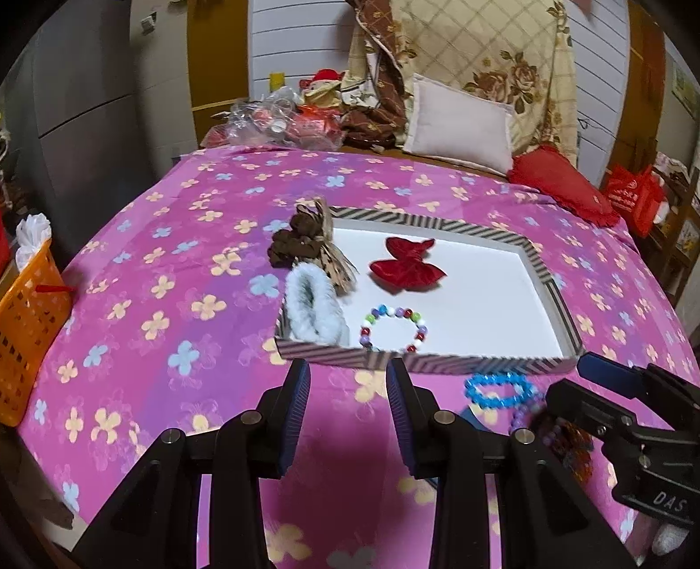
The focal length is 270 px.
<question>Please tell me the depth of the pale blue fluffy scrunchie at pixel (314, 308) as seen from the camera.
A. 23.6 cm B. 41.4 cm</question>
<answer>A</answer>
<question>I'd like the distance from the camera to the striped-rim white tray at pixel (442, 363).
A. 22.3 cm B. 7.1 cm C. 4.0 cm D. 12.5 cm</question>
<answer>A</answer>
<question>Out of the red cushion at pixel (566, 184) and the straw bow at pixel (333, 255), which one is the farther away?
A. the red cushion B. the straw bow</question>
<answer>A</answer>
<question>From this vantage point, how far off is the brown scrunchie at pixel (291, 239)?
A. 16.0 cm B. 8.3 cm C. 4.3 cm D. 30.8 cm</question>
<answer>D</answer>
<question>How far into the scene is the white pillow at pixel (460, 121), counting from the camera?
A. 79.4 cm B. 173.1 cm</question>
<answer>A</answer>
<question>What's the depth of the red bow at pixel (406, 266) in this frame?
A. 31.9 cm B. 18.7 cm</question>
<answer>A</answer>
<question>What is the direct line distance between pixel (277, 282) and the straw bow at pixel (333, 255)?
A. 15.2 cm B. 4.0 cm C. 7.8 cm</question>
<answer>C</answer>
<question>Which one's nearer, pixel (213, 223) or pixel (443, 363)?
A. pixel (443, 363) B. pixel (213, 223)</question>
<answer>A</answer>
